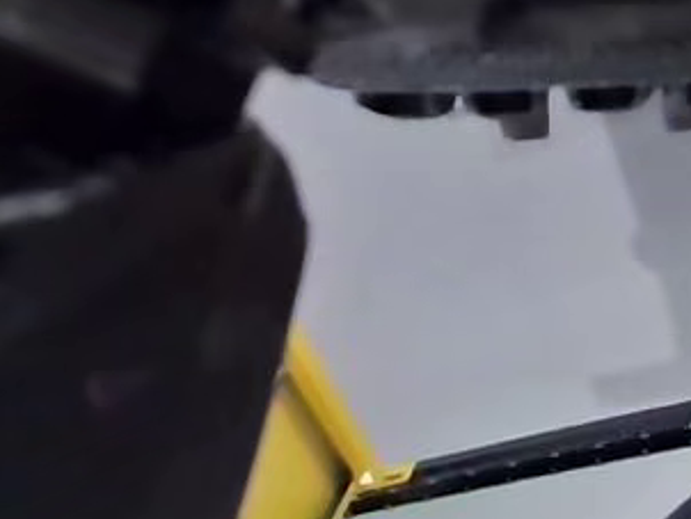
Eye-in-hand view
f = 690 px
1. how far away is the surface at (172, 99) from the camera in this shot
I'd say 58 millimeters.
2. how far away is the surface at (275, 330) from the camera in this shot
I'd say 65 millimeters.
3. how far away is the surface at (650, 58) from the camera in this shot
I'd say 60 millimeters.
